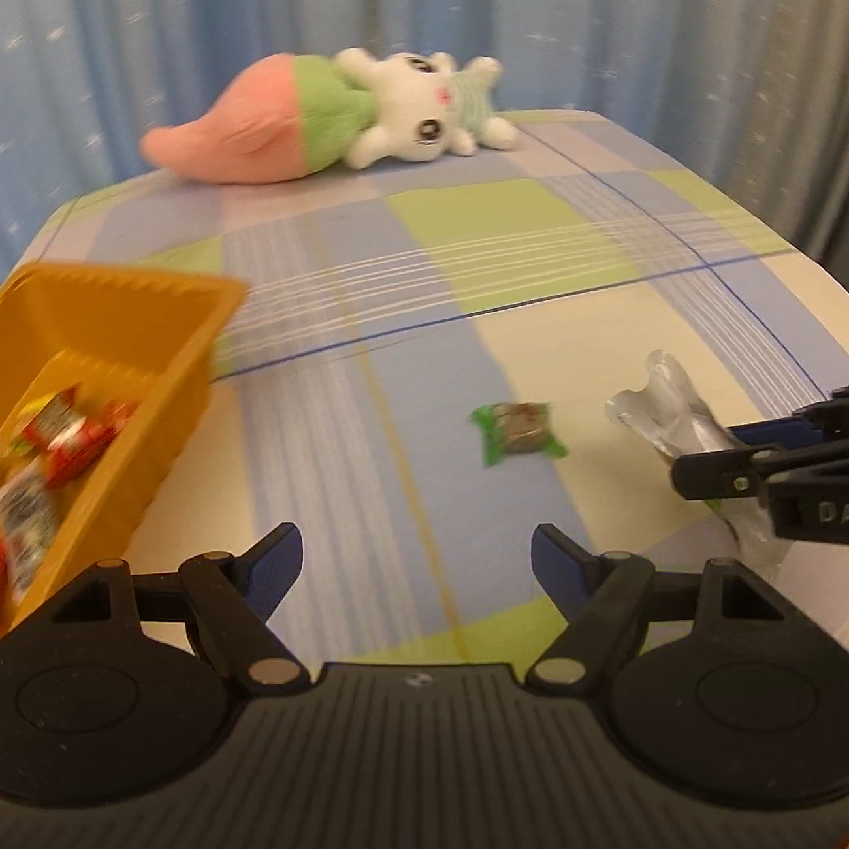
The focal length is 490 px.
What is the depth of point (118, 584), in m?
0.077
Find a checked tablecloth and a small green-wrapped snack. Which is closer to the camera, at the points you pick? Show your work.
Checked tablecloth: at (496, 249), depth ≈ 35.0 cm
Small green-wrapped snack: at (519, 430), depth ≈ 23.1 cm
Compare the depths: 23.1 < 35.0
Closer: small green-wrapped snack
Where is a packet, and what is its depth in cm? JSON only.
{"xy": [666, 405], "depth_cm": 19.3}
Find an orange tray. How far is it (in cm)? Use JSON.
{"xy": [104, 307], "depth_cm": 25.2}
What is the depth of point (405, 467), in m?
0.236
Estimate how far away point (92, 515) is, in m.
0.148
